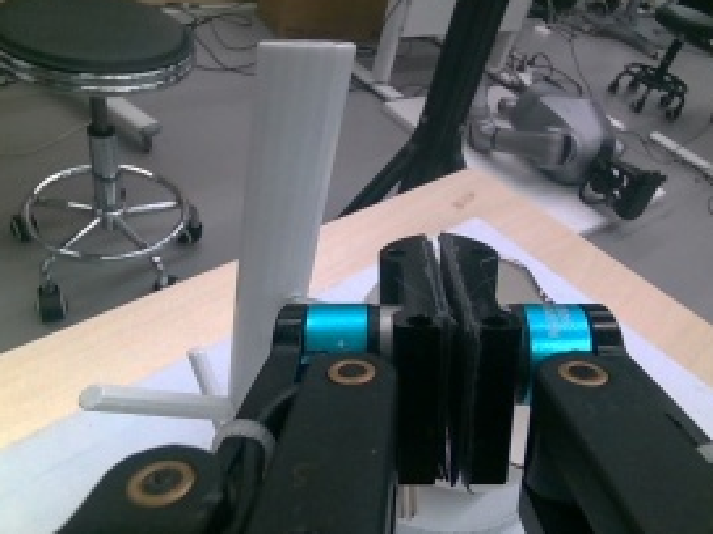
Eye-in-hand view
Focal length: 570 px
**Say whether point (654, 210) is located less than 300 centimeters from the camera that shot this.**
yes

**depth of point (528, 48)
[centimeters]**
It's roughly 289 centimeters from the lens.

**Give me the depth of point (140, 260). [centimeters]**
I'd estimate 129 centimeters.

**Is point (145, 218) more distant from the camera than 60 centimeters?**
yes

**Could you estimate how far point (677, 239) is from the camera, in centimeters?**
I'd say 187 centimeters.

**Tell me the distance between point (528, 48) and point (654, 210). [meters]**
About 1.32 meters.

